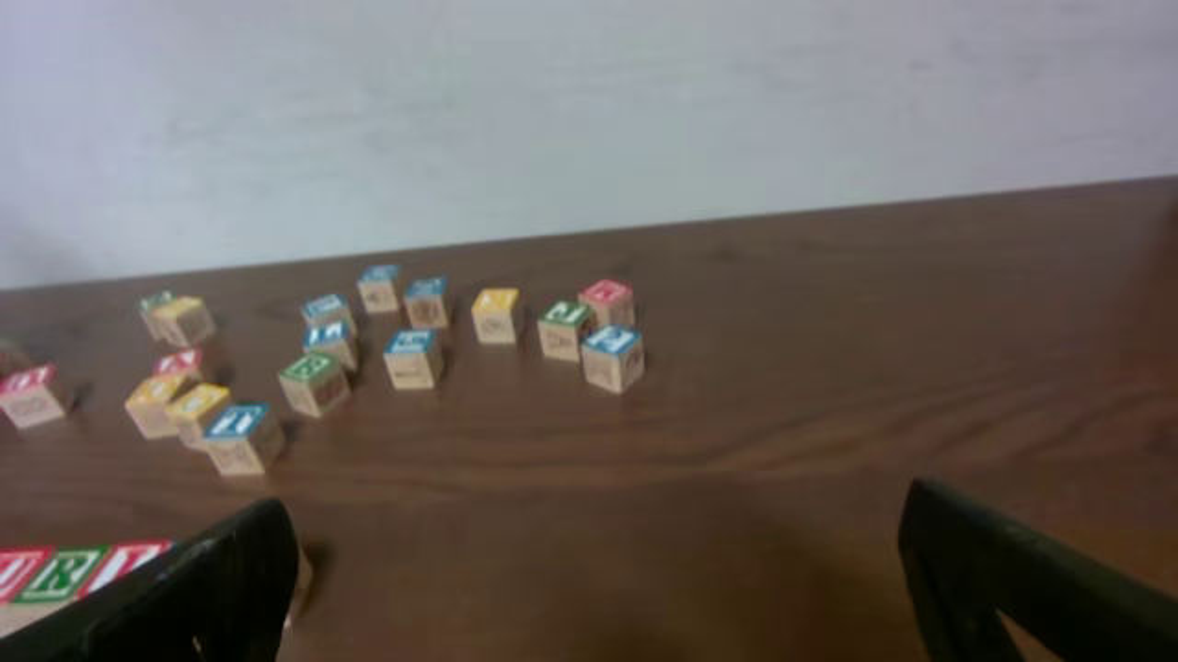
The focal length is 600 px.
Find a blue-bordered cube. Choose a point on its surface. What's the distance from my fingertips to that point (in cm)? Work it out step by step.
Where the fingertips would meet: at (581, 547), depth ≈ 9.5 cm
Blue-bordered cube: at (378, 278), depth ≈ 50.5 cm
Forward = object depth − fingertip depth = 50.5 − 9.5 = 41.0 cm
Right of the fingertips ≈ -17.3 cm
Down from the fingertips ≈ -7.7 cm
Total distance = √(forward² + right² + down²) = √(41.0² + (-17.3)² + (-7.7)²) = 45.2 cm
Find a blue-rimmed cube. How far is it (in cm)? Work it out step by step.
Pixel: (415, 366)
Opposite edges: (414, 330), (414, 388)
Apparent span = 388 − 330 = 58 px
True span ≈ 4.1 cm
Distance = focal length × true span / apparent span = 600 × 4.1 / 58 = 42.4 cm
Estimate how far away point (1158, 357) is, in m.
0.358
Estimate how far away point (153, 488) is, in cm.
36.0
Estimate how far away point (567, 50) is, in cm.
53.5
